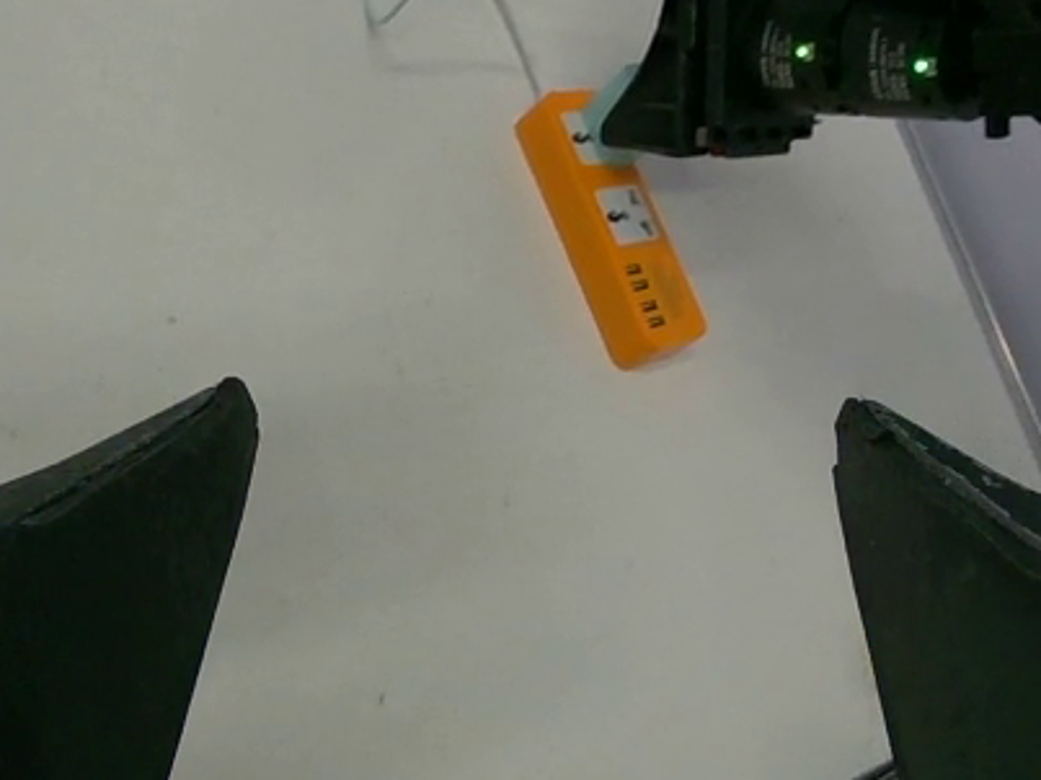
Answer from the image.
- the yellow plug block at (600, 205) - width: 5.6 centimetres
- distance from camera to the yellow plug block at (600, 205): 55.1 centimetres
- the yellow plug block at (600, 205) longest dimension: 15.4 centimetres
